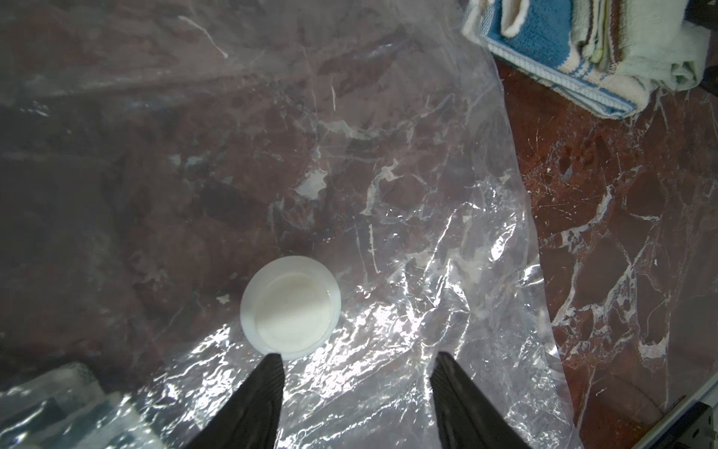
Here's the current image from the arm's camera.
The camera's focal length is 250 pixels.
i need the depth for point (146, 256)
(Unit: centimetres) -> 12.6 centimeters.
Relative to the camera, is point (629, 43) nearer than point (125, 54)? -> No.
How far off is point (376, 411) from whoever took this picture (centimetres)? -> 17.1 centimeters.
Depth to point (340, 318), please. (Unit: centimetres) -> 16.1 centimeters.
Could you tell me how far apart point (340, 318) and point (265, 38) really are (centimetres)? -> 16.1 centimeters.
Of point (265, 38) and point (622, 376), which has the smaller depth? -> Point (265, 38).
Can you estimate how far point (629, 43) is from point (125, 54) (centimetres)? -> 30.1 centimeters.
